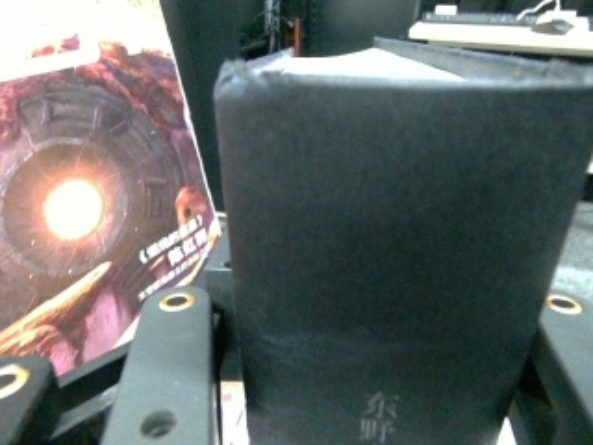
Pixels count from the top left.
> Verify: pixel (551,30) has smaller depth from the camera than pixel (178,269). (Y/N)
N
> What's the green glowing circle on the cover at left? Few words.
It's not green; it's orange-white.
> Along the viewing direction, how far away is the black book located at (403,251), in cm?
5.3
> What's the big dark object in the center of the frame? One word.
Book
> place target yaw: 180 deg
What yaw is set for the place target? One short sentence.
The place target yaw is 180 deg.
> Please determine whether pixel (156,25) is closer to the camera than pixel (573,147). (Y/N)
N
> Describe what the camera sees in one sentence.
A thick dark book stands upright close to the camera between grey gripper parts, with a colorful illustrated cover to its left and a keyboard on a light surface in the background.
